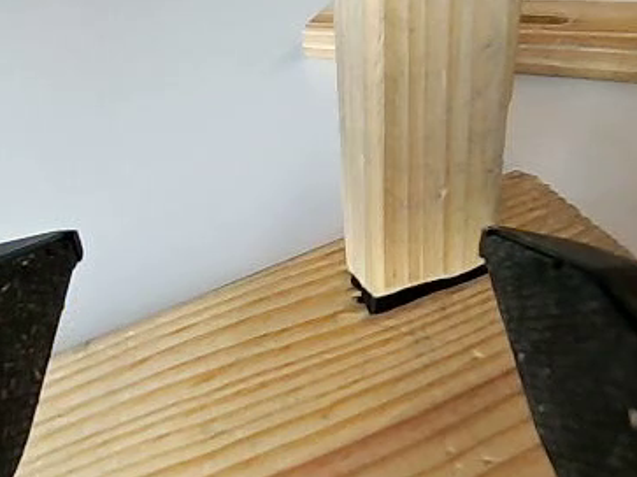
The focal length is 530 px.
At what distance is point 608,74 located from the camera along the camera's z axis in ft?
0.802

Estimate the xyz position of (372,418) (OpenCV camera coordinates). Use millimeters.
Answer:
(12, 43, 131)

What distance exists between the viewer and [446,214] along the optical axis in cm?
14.3

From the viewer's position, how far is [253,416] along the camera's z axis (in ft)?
0.439

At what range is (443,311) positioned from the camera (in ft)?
0.493

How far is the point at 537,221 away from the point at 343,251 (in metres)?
0.063

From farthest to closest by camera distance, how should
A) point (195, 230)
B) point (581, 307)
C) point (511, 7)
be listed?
point (195, 230) > point (511, 7) > point (581, 307)

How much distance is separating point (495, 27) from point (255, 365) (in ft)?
0.330

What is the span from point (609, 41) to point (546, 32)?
2.6cm

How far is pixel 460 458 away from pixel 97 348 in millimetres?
100

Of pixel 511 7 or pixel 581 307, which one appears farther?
pixel 511 7

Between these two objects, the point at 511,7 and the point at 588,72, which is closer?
the point at 511,7

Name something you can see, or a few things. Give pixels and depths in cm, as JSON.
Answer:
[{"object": "leg", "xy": [418, 51], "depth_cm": 11.6}]

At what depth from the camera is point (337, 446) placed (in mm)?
127

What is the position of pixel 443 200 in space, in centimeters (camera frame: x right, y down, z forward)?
(3.2, -1.0, 14.1)

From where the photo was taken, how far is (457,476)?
121mm

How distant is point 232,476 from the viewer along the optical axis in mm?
124

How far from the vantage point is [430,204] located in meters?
0.140
